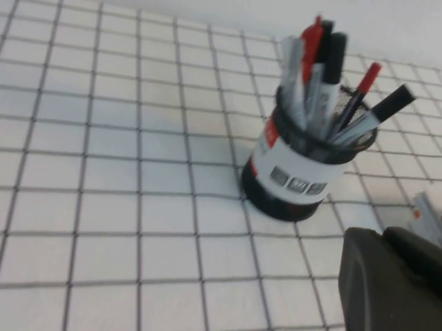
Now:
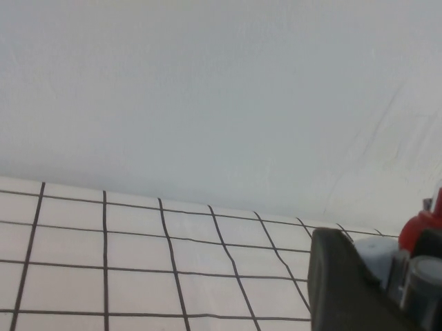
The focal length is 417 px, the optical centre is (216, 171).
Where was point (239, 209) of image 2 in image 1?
[259, 35]
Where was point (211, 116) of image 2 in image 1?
out of view
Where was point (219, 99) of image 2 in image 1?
out of view
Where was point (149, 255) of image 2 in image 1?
[198, 61]
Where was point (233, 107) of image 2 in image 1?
out of view
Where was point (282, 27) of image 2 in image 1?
out of view
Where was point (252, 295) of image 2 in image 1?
[258, 86]
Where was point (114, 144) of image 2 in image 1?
out of view
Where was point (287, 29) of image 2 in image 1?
out of view
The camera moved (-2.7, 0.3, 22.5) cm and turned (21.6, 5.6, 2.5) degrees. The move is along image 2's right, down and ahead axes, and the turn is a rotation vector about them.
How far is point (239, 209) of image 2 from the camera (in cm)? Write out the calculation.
Same point in image 1: (259, 35)
Lens distortion: small
Without the rotation = (259, 35) rotated by (-21.6, -5.6, -2.5) degrees = (214, 196)
Disparity in x = 214 − 239 = -25 px
Pixels from centre = 214 − 216 = -2 px
Depth = (focal length × move right − pixels from centre × move ahead) ÷ disparity = (417 × (-2.7) − (-2) × 22.5) ÷ (-25) = (-1125.9 − (-45)) ÷ (-25) = -1080.9 ÷ (-25) = 43.2 cm
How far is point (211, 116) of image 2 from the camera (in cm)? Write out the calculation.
Same point in image 1: out of view, so can't triangulate
Estimated depth ≈ 36.9 cm
